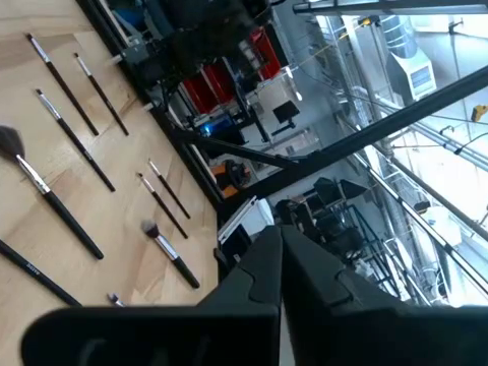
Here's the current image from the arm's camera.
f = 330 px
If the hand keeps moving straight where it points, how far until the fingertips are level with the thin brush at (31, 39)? 33.7 centimetres
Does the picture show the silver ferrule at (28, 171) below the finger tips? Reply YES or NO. NO
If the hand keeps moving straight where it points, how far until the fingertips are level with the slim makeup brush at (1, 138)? 18.1 centimetres
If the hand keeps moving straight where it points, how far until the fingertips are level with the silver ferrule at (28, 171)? 18.5 centimetres
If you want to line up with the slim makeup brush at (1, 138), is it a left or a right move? Left
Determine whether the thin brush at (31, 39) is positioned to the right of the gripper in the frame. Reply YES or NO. NO
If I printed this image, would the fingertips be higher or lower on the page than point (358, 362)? Higher
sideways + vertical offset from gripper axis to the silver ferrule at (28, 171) 21.2 centimetres left, 3.3 centimetres down
